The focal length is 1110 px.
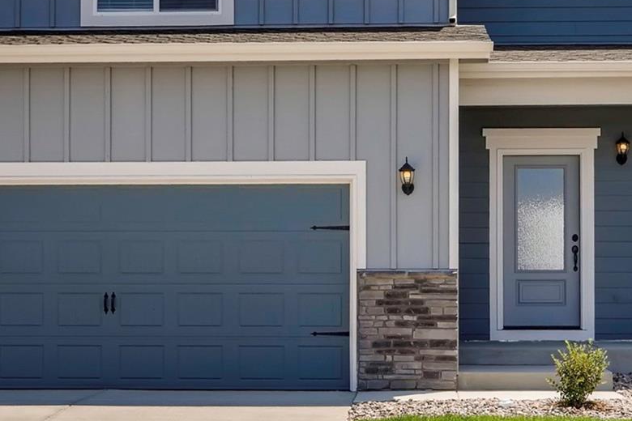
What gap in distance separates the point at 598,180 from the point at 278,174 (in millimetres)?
4050

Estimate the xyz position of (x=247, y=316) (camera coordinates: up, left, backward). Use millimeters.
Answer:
(-1015, 658, -10869)

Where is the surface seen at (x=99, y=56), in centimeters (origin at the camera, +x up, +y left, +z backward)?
(146, 205, -1051)

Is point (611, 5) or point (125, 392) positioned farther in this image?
point (611, 5)

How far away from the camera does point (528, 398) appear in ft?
33.0

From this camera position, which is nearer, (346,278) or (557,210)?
(346,278)

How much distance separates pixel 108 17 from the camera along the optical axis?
11888 mm

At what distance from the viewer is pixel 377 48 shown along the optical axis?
404 inches

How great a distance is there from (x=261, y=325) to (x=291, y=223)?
1027mm

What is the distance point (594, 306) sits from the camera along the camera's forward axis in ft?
41.0

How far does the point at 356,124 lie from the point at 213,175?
1.45m

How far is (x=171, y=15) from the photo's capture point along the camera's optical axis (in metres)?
11.8

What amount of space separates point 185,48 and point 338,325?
3001mm

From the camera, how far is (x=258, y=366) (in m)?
10.9

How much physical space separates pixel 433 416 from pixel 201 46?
400 centimetres

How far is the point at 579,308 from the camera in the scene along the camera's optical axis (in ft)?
41.1

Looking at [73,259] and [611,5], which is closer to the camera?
[73,259]

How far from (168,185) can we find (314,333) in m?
2.00

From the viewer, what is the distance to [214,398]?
10409mm

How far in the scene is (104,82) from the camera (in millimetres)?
10757

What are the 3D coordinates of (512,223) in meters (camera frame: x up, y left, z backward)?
(-0.15, -2.23, -12.62)
